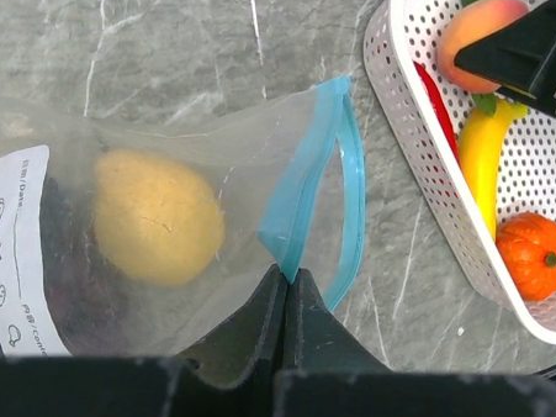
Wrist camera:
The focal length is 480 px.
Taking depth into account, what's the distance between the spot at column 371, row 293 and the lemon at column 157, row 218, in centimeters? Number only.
21.8

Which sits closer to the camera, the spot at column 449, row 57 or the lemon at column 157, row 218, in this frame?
lemon at column 157, row 218

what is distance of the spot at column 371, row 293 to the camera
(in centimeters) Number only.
42.1

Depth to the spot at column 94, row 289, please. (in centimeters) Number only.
33.0

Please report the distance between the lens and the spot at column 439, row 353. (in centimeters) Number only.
44.9

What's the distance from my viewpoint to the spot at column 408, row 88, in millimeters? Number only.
330

